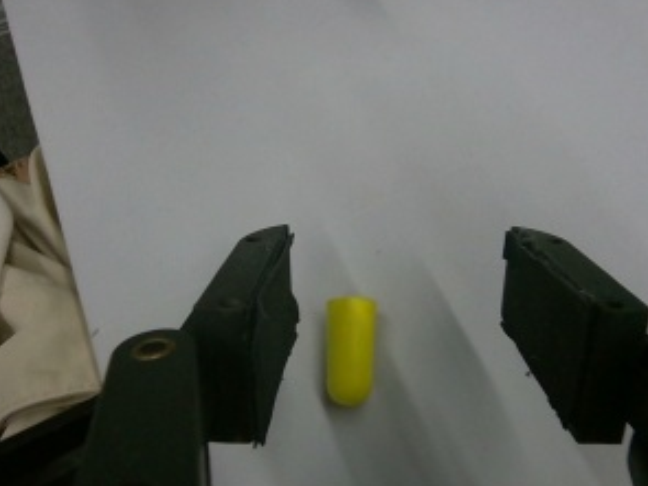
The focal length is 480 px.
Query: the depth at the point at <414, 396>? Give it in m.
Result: 0.118
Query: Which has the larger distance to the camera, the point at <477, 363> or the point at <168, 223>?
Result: point at <168, 223>
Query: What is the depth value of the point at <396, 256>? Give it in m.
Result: 0.133
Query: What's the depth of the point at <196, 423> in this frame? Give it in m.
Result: 0.054
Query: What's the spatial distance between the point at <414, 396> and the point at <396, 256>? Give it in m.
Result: 0.038
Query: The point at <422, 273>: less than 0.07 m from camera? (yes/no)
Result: No.
